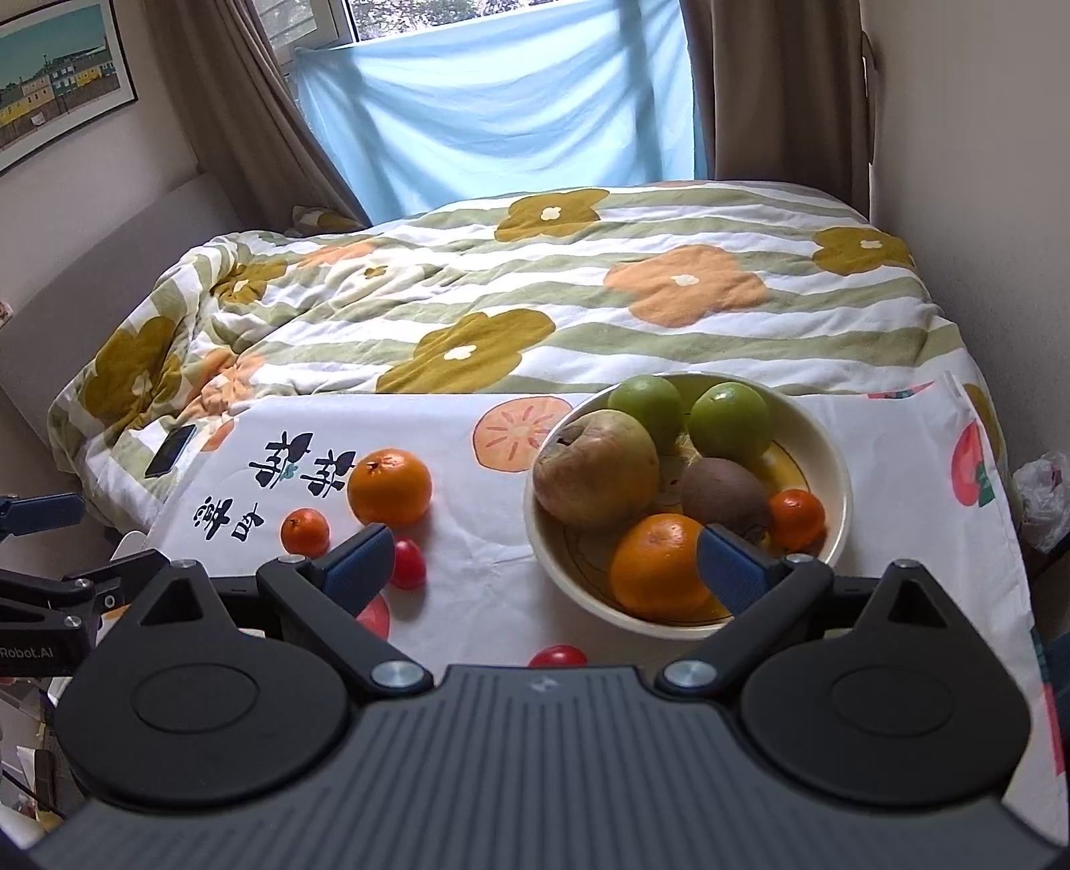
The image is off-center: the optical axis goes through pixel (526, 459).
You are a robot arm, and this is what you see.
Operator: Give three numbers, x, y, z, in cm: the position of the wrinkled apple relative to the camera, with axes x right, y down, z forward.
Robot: [2.9, 2.9, 26.1]
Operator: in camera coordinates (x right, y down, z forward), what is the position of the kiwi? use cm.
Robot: [10.1, 4.5, 25.9]
